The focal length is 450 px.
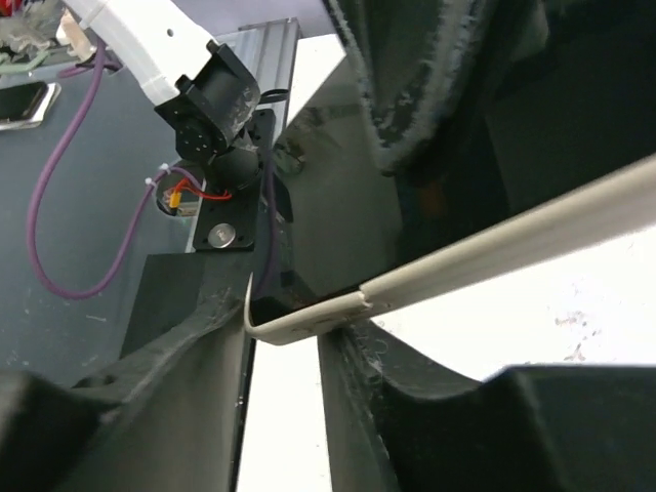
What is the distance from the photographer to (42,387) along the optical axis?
33 millimetres

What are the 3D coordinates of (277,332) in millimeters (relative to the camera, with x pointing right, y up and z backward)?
(-14, -24, -122)

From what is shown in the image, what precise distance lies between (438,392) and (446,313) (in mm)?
336

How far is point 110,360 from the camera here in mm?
417

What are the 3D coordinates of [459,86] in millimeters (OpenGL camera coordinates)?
(22, 27, -76)

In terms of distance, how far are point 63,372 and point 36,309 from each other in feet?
0.316

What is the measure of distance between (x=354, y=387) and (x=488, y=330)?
322 mm

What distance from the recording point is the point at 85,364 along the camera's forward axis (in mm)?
419

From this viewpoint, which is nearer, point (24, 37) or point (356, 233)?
point (356, 233)

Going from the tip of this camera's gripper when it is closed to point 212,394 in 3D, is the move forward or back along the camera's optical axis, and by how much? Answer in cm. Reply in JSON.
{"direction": "back", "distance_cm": 5.9}

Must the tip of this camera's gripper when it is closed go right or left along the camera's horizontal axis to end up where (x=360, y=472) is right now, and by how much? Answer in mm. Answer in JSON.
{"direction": "right", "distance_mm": 22}

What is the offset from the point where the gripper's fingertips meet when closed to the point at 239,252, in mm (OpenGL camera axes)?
(-76, 11, -307)

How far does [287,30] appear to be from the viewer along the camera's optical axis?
0.641 m

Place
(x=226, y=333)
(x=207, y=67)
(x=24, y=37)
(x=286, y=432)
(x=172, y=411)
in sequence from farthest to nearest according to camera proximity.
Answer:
1. (x=24, y=37)
2. (x=207, y=67)
3. (x=286, y=432)
4. (x=226, y=333)
5. (x=172, y=411)

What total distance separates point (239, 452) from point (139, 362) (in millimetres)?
312

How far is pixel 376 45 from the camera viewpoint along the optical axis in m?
0.091

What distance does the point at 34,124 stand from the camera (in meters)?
0.639

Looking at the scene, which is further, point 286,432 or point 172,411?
point 286,432

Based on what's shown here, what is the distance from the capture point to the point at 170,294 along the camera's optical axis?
442 millimetres

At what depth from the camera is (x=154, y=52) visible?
349 mm

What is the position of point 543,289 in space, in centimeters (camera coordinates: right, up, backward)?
(17.8, -3.6, -38.4)

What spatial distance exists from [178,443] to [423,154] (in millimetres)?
62

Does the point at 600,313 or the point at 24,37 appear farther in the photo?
the point at 24,37

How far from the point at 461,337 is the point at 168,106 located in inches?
12.54

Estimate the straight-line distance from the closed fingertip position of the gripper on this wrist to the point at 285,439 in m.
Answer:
0.249

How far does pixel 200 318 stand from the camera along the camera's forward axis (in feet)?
0.364

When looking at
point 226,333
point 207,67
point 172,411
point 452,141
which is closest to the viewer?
point 172,411
